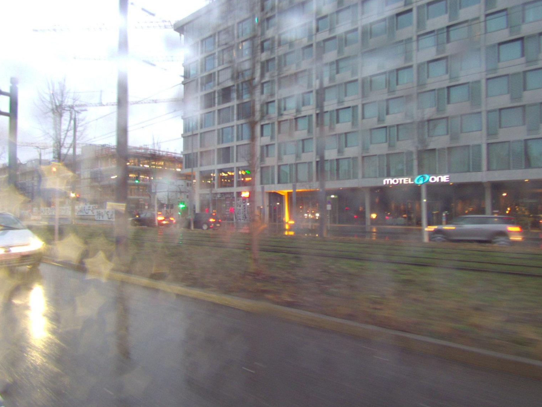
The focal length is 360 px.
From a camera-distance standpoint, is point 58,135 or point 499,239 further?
point 499,239

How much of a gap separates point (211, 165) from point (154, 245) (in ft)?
146

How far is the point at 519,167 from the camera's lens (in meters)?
31.2

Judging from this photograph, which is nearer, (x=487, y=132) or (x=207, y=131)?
(x=487, y=132)

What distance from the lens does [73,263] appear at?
899cm

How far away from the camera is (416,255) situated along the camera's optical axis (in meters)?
10.6

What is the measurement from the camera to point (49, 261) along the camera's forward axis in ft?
30.5

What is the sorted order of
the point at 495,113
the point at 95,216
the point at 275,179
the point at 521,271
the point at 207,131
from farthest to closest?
1. the point at 95,216
2. the point at 207,131
3. the point at 275,179
4. the point at 495,113
5. the point at 521,271

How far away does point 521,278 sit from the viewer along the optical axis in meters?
7.14

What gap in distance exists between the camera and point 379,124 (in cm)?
3825

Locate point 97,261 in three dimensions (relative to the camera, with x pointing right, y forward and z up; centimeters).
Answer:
(-457, 923, -149)

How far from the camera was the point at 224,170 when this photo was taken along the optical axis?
2197 inches

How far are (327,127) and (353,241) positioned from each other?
93.2 feet

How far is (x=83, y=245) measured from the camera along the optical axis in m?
14.6

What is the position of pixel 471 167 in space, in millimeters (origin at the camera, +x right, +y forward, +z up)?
(17977, 33197, 3180)

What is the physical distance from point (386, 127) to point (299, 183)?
11.9m

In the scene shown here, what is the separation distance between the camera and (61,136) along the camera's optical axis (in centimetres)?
1305

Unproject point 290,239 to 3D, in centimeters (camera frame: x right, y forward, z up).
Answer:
(93, 1753, -170)

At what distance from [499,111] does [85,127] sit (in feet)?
108

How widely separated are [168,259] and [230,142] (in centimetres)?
4659

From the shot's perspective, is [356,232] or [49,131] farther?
[356,232]

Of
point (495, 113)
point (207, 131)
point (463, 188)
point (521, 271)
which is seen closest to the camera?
point (521, 271)

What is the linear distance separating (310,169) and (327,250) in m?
32.5
